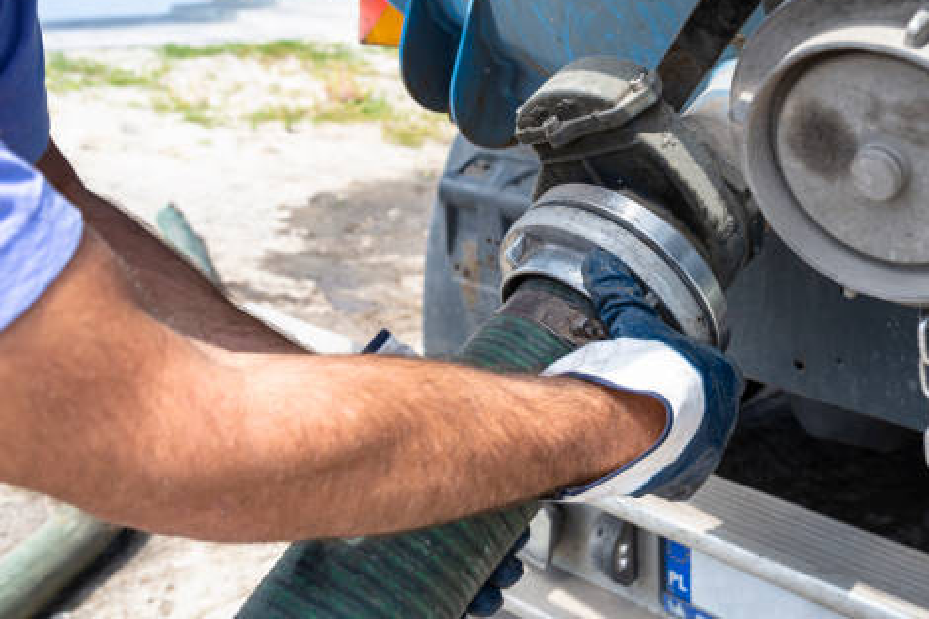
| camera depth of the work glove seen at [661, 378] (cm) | 96.6 |
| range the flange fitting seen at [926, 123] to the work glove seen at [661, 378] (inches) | 7.9 |
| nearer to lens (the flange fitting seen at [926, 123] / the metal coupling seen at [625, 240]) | flange fitting |
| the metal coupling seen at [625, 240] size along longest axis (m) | 0.129 |
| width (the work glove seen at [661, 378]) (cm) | 12.1 |
